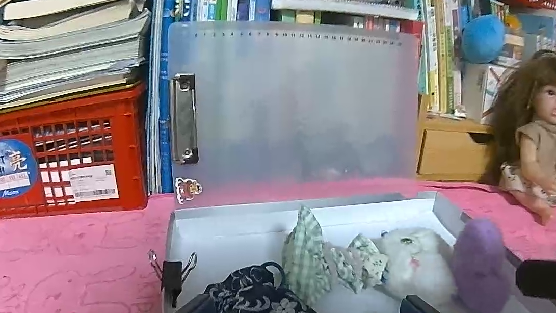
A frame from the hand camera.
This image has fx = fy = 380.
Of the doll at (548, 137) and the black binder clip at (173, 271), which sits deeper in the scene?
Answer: The doll
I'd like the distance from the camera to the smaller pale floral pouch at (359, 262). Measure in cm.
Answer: 30.0 centimeters
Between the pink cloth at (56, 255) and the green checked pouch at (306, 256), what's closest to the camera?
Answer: The green checked pouch
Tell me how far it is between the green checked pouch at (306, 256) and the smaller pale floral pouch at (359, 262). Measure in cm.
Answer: 5.3 centimeters
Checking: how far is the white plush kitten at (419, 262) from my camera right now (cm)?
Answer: 29.7 centimeters
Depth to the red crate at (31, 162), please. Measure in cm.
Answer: 36.4 centimeters
